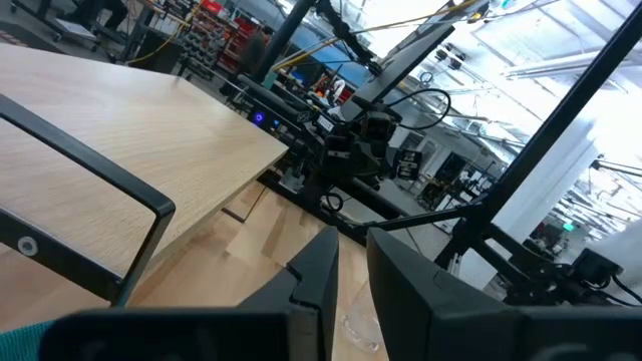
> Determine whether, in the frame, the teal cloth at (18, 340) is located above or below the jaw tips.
In the frame, the teal cloth at (18, 340) is below the jaw tips.
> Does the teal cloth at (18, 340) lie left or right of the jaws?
I'm going with left.
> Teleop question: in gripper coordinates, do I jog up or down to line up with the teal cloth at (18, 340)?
Move down.
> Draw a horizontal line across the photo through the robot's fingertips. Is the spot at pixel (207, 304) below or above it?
In the photo, the spot at pixel (207, 304) is below the robot's fingertips.
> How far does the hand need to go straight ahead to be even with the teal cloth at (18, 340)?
That'd be 3.7 cm.
